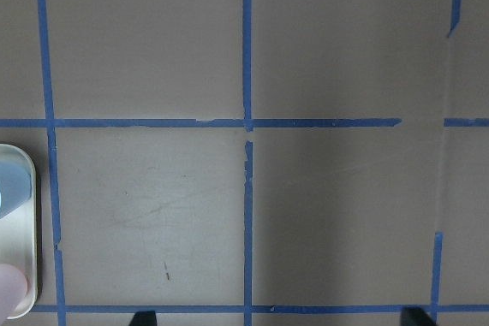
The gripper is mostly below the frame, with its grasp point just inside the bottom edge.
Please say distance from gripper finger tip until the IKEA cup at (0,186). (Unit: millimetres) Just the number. 365
